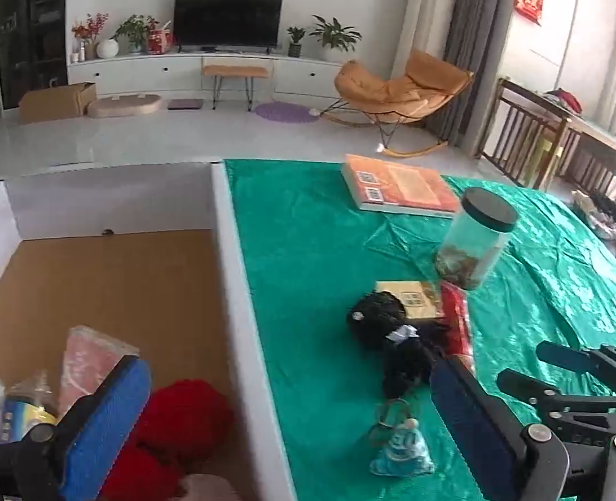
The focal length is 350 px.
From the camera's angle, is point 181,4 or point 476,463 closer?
point 476,463

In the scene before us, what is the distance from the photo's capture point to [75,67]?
6.783 ft

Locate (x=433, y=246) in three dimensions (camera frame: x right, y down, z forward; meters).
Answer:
(0.189, -0.007, 0.500)

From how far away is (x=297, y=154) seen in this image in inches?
76.51

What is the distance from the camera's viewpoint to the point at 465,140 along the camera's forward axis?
2526 millimetres

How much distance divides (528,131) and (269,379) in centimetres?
251.5

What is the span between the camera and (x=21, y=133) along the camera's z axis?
5.983 ft

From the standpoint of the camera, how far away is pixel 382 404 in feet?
0.946

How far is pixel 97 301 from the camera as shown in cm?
31.2

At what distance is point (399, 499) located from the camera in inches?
8.60

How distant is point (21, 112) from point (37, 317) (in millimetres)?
2784

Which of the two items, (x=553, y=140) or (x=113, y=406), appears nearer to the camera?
(x=113, y=406)

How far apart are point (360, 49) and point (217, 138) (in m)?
1.579

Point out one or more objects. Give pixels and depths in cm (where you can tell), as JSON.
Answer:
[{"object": "white-walled box", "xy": [236, 267], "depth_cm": 25.5}, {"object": "green cloth", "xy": [329, 267], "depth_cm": 42.4}, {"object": "pink packet", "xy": [89, 369]}]

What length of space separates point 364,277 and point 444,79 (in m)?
2.205

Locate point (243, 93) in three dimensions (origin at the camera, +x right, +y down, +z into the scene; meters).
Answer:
(-0.495, -1.241, 2.519)

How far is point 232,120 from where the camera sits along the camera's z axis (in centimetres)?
222.8

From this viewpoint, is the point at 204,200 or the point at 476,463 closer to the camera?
the point at 476,463
